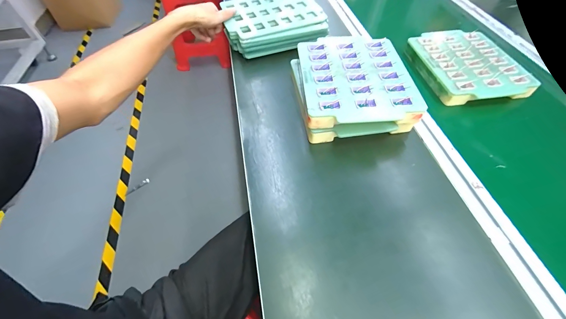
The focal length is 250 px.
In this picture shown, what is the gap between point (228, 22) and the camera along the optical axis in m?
0.56

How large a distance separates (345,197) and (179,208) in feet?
3.29

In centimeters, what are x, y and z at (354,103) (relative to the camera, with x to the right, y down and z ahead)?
(11.1, -8.6, 38.8)

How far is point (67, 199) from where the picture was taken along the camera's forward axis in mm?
1063

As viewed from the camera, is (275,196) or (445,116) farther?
(445,116)

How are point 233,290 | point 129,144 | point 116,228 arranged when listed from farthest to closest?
point 129,144
point 116,228
point 233,290

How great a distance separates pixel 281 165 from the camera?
394mm

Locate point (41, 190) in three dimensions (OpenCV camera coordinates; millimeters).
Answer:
(-991, 127, 1032)

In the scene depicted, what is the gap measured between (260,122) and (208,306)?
0.35m

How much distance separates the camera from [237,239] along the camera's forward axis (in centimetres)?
52.6

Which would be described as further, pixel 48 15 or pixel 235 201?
pixel 48 15

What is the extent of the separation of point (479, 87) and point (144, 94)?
171.2 cm

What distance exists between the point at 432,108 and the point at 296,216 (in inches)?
15.31

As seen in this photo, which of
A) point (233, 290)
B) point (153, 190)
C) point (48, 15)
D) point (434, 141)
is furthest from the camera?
point (48, 15)

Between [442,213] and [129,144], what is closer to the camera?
[442,213]

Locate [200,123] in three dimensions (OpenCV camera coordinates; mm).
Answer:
(-443, -192, 1355)

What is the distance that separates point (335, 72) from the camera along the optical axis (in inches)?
16.77

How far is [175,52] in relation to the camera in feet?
5.24

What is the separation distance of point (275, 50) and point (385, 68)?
0.24 metres

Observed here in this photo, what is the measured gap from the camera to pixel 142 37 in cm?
41.1

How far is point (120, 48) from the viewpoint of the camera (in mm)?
386

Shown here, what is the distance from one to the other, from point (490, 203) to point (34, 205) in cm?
146.3

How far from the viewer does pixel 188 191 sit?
1.21 m
